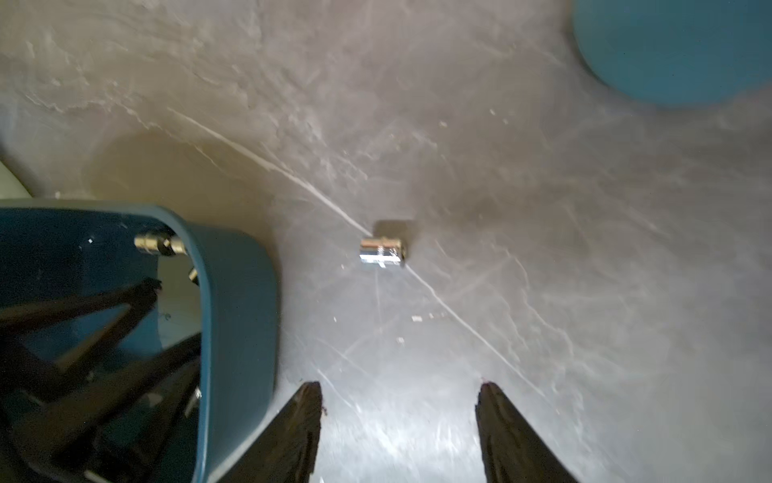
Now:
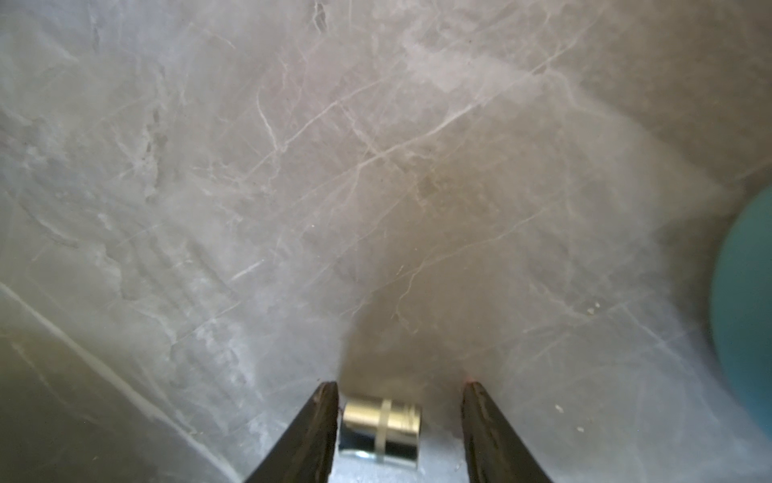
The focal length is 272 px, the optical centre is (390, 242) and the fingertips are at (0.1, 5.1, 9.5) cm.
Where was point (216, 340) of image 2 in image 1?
[299, 119]
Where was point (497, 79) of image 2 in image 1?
out of view
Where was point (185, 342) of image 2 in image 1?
[283, 125]
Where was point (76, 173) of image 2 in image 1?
[219, 46]
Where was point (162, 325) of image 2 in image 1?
[270, 118]
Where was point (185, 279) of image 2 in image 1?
[280, 90]
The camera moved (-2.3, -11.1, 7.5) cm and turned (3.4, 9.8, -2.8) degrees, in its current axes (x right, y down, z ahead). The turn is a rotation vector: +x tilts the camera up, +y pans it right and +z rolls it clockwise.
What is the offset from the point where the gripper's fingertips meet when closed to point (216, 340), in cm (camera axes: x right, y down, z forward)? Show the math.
Match in image 1: (299, 119)
Lens distortion: small, but non-square pixels can throw off triangulation
Estimated depth ≈ 11.0 cm
Right of the camera ≈ -7.1 cm
Down from the camera ≈ 3.7 cm
Offset = (right, down, depth) - fingertips = (-7.1, 3.7, 11.0) - (0.1, 5.1, 9.5) = (-7.2, -1.4, 1.5) cm
Between the fingers? no
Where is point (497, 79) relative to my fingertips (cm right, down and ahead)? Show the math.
Match in image 1: out of view, so can't triangulate
Estimated depth ≈ 10.5 cm
Right of the camera ≈ 4.1 cm
Down from the camera ≈ -5.9 cm
Offset = (right, down, depth) - fingertips = (4.1, -5.9, 10.5) - (0.1, 5.1, 9.5) = (4.0, -11.0, 1.0) cm
Between the fingers? no
